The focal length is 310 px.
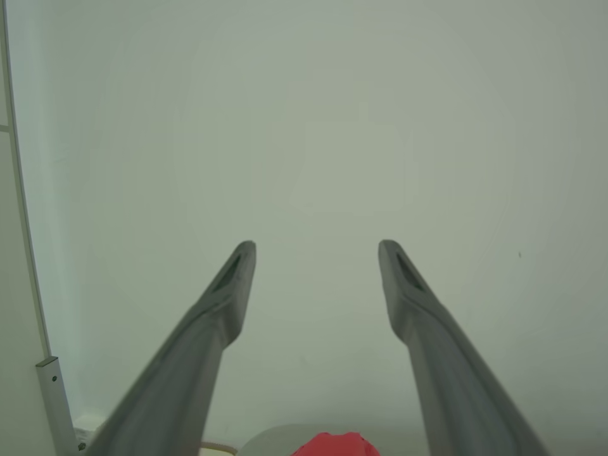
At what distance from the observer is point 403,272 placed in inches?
3.54

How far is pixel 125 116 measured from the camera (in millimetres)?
571

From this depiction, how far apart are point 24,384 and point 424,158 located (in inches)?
35.11

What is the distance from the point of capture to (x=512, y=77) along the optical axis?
0.449 metres

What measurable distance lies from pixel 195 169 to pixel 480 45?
500 mm

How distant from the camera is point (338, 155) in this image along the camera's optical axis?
1.667 feet

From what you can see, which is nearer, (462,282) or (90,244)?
(462,282)

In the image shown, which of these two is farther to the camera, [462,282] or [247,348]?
[247,348]

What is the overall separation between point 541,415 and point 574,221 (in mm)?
334

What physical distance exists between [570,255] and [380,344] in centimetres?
34.1

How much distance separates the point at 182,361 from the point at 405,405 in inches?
22.92

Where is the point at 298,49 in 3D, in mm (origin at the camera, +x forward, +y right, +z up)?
(500, -9, 287)

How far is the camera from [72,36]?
1.904 ft

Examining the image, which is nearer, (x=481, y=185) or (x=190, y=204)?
(x=481, y=185)

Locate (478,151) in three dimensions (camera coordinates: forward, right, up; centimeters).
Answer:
(47.4, 27.3, 12.0)

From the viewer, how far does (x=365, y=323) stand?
0.533 m

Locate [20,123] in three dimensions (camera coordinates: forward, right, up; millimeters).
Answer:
(583, -545, 201)

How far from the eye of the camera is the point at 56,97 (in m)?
0.597

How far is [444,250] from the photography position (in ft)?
1.644

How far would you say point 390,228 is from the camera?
0.511 metres

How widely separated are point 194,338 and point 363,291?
484mm
